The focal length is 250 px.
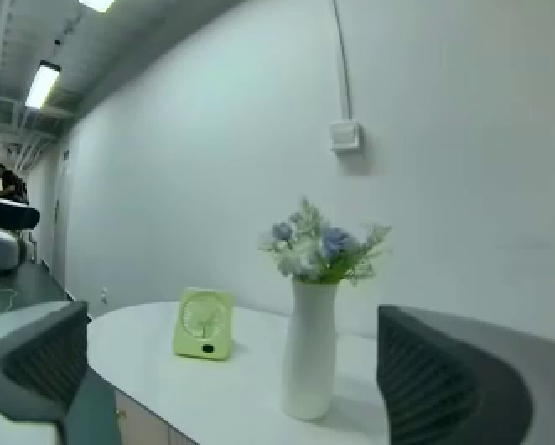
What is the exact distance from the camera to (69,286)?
7.430ft

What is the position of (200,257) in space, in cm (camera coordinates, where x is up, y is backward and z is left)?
(-16.4, -110.2, 33.9)

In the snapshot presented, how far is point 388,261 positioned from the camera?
0.707 meters

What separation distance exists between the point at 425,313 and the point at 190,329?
1.973 ft

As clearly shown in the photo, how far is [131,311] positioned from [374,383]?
0.715 metres

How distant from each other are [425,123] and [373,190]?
23.9cm

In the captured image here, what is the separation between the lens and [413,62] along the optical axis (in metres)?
0.641

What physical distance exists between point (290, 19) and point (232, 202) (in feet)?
2.660

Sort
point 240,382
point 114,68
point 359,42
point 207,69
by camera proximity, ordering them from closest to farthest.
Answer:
point 240,382
point 359,42
point 207,69
point 114,68

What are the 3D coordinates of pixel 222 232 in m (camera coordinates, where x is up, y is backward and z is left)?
(-0.045, -1.034, 0.226)

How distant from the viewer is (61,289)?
8.257ft

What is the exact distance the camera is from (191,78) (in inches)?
46.50

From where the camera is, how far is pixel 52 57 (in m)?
1.586

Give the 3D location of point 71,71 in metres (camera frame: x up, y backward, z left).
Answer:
(1.616, -1.886, 2.239)

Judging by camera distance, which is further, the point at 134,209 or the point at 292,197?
the point at 134,209

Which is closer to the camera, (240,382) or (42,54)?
(240,382)

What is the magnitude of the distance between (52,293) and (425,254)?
358.0cm

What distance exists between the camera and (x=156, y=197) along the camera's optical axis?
4.298 ft

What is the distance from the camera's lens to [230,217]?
1011 mm

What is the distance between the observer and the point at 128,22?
1393mm

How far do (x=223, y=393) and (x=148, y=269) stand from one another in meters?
1.102

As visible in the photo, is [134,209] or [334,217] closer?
[334,217]

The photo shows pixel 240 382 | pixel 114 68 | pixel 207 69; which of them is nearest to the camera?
pixel 240 382
